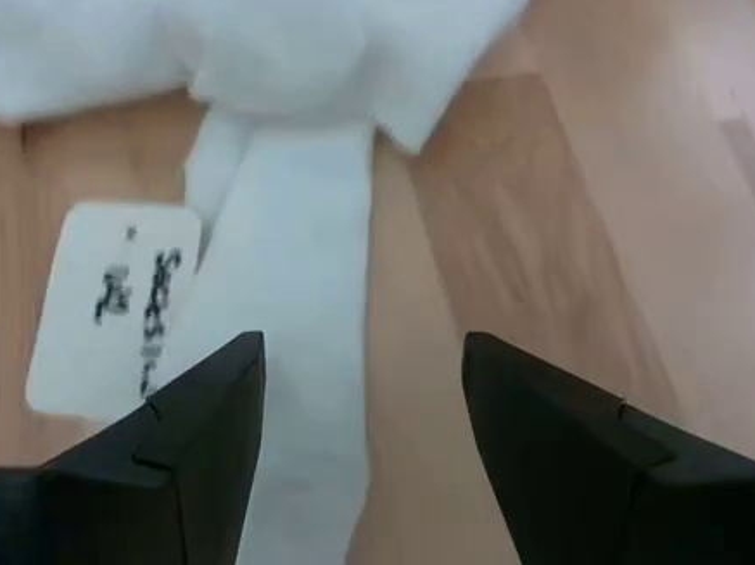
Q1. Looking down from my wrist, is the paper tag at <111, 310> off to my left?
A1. Yes

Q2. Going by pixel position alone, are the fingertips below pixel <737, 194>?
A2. Yes

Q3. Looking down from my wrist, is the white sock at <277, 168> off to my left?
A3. Yes

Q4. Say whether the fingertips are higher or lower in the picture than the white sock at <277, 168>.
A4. Lower

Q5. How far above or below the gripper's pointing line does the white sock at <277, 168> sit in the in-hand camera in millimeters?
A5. Up by 30 mm

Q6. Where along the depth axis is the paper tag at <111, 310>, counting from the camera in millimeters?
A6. 127 mm

